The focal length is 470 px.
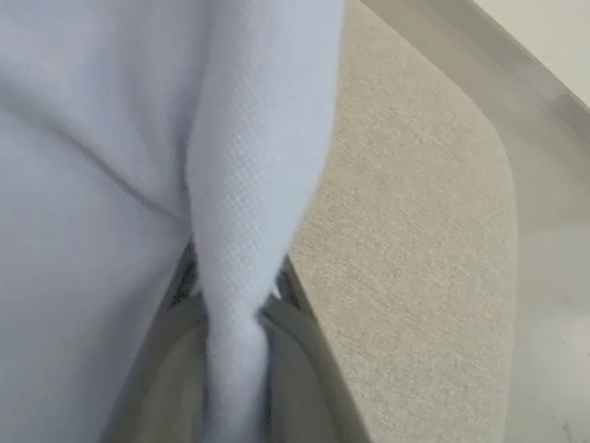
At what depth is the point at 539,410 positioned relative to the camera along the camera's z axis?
2.824 feet

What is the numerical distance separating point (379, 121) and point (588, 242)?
3.165 feet

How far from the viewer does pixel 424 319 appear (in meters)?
0.29

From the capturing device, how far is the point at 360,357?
10.20 inches

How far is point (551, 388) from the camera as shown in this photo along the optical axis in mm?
892

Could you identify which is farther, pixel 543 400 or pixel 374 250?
pixel 543 400

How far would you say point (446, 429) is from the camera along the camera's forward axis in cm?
28.7

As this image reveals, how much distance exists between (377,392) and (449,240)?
11.7 cm

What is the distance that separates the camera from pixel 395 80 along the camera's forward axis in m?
0.34

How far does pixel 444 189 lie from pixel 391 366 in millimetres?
129

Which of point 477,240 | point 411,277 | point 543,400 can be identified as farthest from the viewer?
point 543,400

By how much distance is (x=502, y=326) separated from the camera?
338 mm

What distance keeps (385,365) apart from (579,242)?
969 millimetres

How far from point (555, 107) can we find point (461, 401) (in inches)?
37.56

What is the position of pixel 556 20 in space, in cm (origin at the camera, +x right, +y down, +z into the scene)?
(46.3, -36.1, 89.7)

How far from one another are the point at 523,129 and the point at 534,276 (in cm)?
32.9

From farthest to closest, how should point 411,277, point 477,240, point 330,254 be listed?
point 477,240
point 411,277
point 330,254

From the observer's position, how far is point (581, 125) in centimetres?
109.8

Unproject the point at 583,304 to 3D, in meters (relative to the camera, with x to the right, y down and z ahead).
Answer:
(0.552, 0.159, 1.018)

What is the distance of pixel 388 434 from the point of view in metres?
0.26

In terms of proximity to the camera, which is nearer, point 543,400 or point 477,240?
point 477,240

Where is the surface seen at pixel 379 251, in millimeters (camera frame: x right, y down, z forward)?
(47, 16, 284)

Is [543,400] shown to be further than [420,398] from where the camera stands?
Yes
